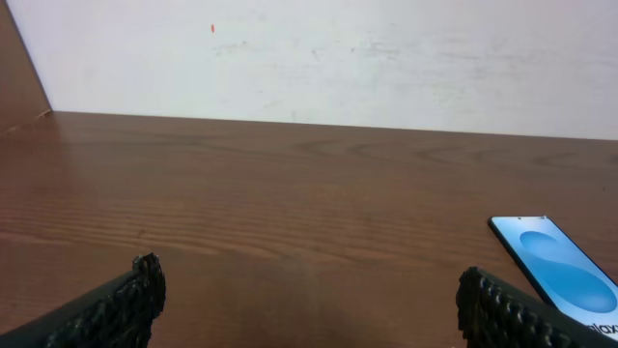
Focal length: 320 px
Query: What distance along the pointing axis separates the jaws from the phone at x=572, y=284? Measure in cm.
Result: 14.5 centimeters
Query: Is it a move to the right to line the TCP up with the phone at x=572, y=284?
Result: yes
